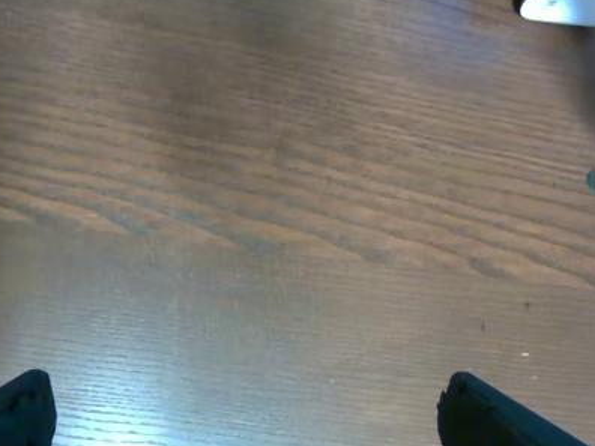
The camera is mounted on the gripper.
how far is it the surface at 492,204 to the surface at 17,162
It comes to 33.2 cm.
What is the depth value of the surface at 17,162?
Depth: 29.9 cm.
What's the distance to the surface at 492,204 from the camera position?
About 37.3 cm.
